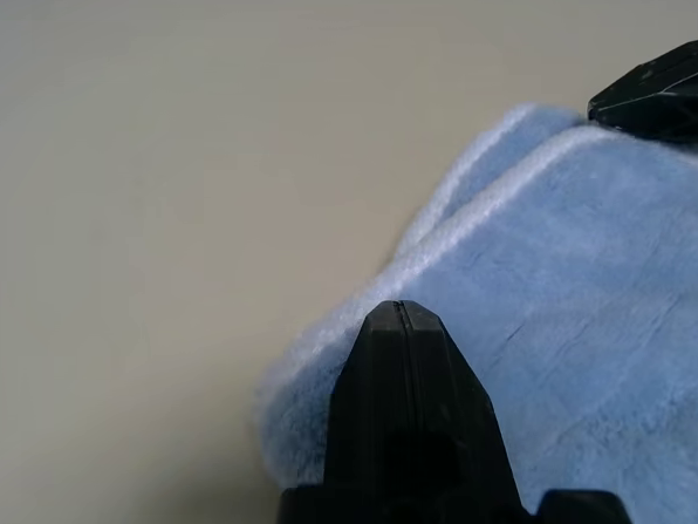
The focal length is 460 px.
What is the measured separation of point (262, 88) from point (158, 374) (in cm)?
15.9

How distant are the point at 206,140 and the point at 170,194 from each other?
36mm

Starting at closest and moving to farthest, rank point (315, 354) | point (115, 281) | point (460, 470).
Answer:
point (460, 470), point (315, 354), point (115, 281)

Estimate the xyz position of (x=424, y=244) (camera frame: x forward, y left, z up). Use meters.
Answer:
(0.140, -0.023, 0.005)

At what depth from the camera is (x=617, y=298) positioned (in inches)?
5.26

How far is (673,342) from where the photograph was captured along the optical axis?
0.407 ft

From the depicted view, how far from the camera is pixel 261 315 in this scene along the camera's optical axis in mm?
159

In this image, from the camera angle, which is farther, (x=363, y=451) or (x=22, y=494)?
(x=22, y=494)

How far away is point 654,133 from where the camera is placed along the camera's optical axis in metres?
0.159

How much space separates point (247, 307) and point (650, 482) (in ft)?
0.409

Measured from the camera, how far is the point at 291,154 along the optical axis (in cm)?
20.9

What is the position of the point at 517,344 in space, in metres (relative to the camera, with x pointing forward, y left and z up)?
(0.124, -0.046, -0.022)

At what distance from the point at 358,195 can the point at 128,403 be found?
11.3 cm

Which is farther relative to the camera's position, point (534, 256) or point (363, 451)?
point (534, 256)

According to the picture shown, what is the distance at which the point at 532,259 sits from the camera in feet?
0.456

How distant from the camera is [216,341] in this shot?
0.504 feet

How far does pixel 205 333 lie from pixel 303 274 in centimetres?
3.9

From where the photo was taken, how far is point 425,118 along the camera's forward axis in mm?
219

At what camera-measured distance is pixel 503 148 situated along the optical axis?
16.3cm

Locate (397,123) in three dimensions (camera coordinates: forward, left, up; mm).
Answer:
(218, -23, 65)

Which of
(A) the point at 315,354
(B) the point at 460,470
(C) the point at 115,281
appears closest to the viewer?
(B) the point at 460,470
